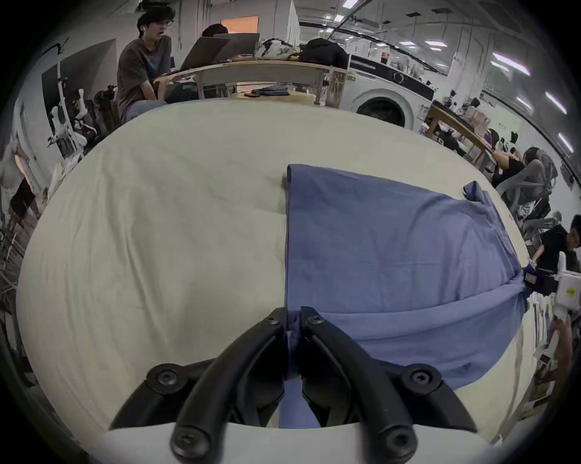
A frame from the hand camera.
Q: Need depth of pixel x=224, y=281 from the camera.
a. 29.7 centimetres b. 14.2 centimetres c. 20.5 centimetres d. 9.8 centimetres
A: b.
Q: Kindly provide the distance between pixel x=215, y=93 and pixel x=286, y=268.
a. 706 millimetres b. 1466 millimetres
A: b.
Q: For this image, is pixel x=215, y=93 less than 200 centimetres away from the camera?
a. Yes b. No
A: a.
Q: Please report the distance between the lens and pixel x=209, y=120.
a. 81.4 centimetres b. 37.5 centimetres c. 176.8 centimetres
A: b.
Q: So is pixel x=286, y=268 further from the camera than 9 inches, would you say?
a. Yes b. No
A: b.
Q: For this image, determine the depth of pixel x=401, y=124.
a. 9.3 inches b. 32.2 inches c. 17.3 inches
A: b.
